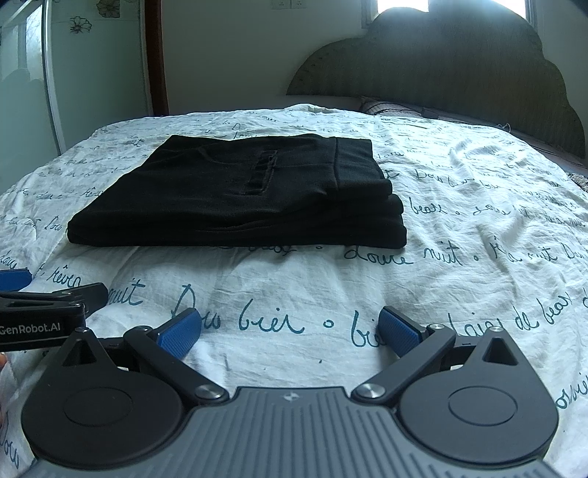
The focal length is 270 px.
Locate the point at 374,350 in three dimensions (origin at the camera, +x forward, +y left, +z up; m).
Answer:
(0.128, -0.040, -0.051)

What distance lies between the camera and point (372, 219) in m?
0.193

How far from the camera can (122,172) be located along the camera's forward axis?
0.309m

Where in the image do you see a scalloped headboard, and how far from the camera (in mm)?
(460, 74), 978 mm

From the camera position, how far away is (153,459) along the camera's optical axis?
31 mm

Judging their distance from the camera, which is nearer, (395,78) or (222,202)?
(222,202)

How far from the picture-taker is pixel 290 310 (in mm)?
150

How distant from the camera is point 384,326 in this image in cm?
13.1

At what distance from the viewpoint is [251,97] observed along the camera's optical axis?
1286mm

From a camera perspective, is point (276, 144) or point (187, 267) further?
point (276, 144)

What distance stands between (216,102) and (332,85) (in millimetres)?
635

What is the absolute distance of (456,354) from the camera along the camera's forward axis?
0.255ft

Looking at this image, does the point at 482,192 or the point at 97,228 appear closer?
the point at 97,228

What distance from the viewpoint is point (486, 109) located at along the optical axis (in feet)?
3.390

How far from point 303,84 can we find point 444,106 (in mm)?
730

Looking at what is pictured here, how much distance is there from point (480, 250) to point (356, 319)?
12.5 centimetres

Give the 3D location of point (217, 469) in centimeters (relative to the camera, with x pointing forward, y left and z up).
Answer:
(3.2, 1.2, -3.5)

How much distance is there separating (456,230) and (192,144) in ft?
1.051
